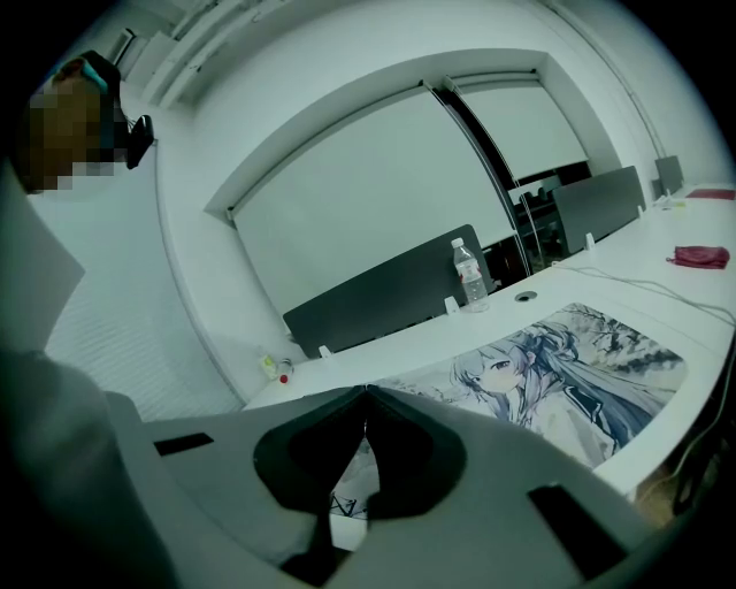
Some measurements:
pixel 312,206 range from camera: 74.3 centimeters
camera depth of pixel 396,178: 64.9 centimeters
pixel 244,367 depth from viewpoint: 66.0 centimeters
pixel 439,283 camera depth: 54.4 centimeters
pixel 257,366/pixel 392,136 closer to camera: pixel 392,136
depth to pixel 473,388: 25.7 centimeters
